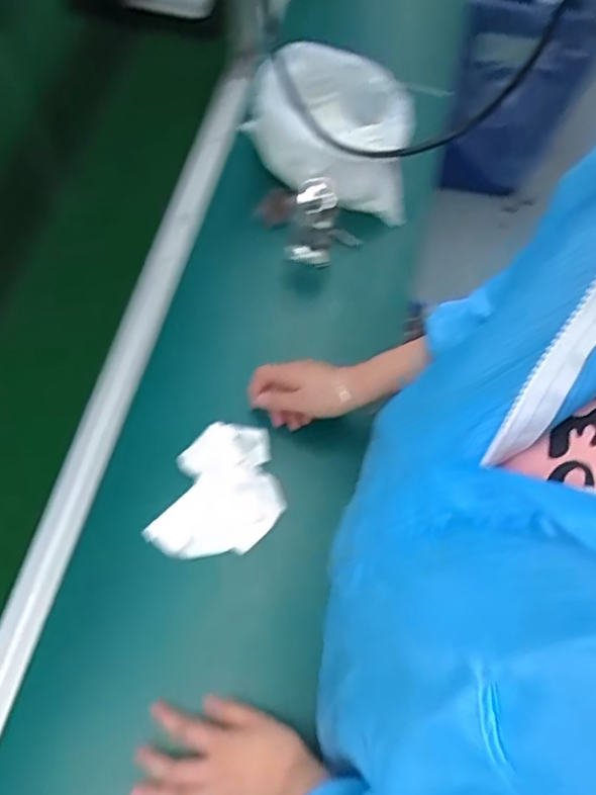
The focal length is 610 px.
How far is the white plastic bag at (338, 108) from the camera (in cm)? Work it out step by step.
Edges: (254, 81), (410, 140)
Real size ≈ 21.5 cm
Apparent size = √((410 − 254)² + (140 − 81)²) = 167 px
Depth = focal length × real size / apparent size = 610 × 21.5 / 167 = 78.5 cm
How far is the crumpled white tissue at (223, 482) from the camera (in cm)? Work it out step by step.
Edges: (143, 529), (271, 529)
Real size ≈ 14.2 cm
Apparent size = 271 − 143 = 128 px
Depth = focal length × real size / apparent size = 610 × 14.2 / 128 = 67.7 cm
